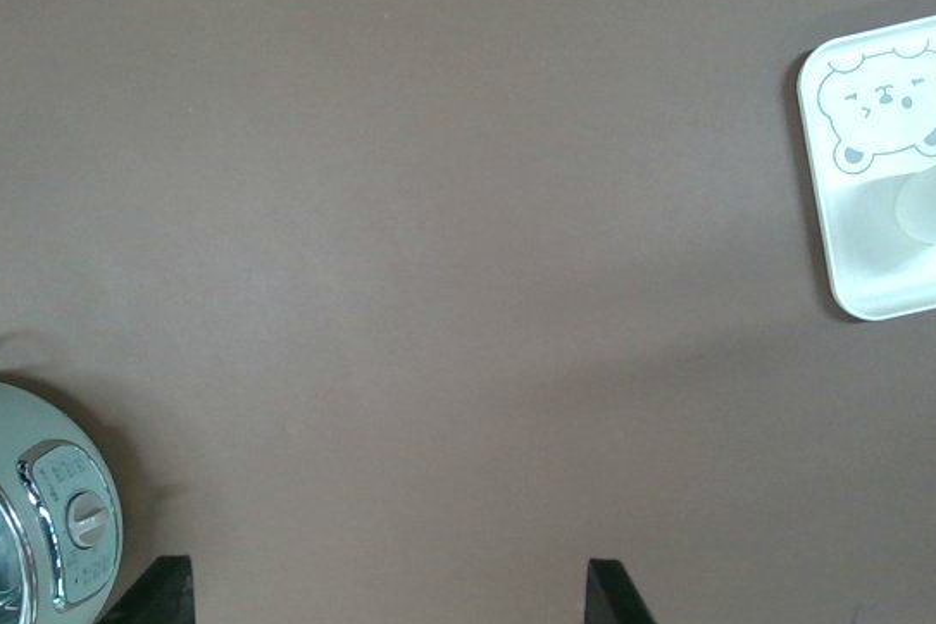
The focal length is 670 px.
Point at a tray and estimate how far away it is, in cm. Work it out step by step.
Position in the image: (892, 274)
Endpoints: (886, 28), (886, 318)
Apparent span = 318 - 28 = 290 px
True span ≈ 22.5 cm
Distance = focal length * true span / apparent span = 670 * 22.5 / 290 = 52.0 cm
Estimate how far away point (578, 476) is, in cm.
55.6
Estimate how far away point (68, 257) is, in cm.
55.5
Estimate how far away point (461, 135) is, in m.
0.535
